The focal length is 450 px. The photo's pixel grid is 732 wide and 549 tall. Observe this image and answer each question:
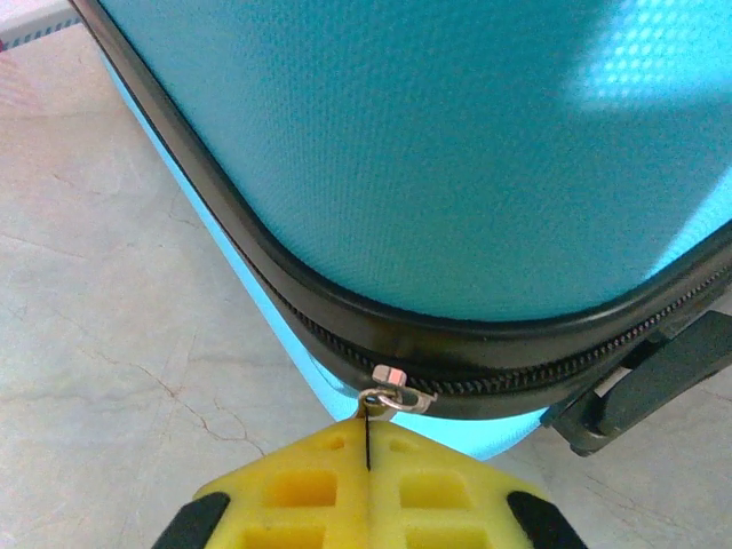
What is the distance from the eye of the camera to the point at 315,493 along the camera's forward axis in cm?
7.2

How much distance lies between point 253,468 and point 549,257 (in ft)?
0.184

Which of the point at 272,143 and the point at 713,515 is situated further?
the point at 713,515

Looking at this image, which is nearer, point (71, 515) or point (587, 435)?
point (587, 435)

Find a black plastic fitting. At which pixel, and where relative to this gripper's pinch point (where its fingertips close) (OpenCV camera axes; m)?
[635,395], offset (0.065, -0.006, 0.015)

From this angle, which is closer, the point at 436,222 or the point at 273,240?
the point at 436,222

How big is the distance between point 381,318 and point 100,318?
20.2 centimetres

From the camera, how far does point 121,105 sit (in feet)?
1.186

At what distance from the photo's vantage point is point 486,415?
0.090 metres

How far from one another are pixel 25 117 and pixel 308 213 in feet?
1.316

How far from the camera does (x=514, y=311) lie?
7.3 cm

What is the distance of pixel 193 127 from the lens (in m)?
0.101

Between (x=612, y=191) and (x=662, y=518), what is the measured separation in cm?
15.5

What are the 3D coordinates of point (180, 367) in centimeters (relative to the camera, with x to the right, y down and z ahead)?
(-8.2, 4.2, 20.3)

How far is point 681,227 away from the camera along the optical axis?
72 mm

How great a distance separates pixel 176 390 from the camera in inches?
7.72

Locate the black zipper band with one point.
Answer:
(255,237)

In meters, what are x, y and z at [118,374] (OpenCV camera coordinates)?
(-0.110, 0.045, 0.202)

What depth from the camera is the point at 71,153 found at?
31.9 cm
